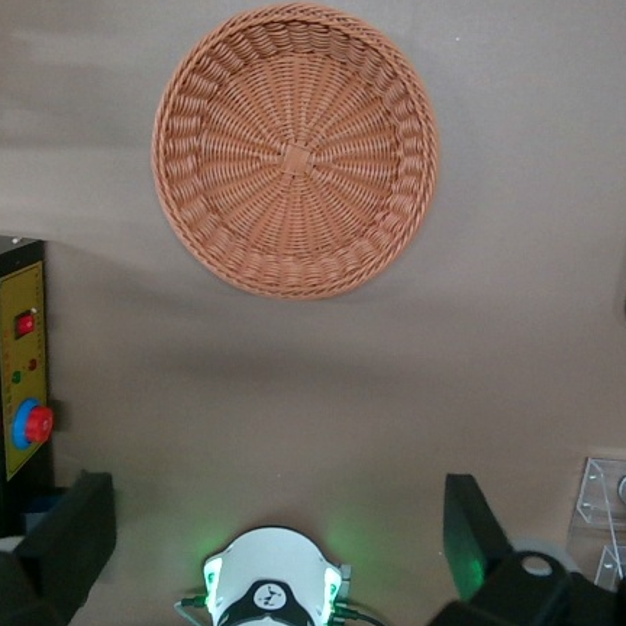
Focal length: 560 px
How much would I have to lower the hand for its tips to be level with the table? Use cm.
50.5 centimetres
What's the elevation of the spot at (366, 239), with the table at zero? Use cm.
2.8 centimetres
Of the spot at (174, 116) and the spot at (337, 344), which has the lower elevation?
the spot at (337, 344)
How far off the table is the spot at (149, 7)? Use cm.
0.0 centimetres
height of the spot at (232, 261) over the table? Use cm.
3.9 centimetres
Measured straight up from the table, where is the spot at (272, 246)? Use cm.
1.5 centimetres
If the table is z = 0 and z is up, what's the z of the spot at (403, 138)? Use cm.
2.6 centimetres
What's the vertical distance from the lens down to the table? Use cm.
64.8 centimetres
